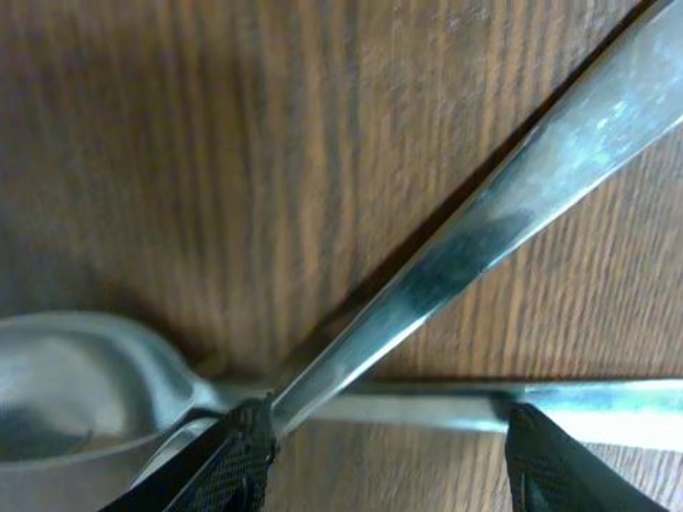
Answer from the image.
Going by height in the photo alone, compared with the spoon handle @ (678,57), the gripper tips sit lower.
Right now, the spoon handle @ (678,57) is 8.6 centimeters from the gripper tips.
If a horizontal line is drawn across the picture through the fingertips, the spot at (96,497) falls below it.
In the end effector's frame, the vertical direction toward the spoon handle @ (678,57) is up.
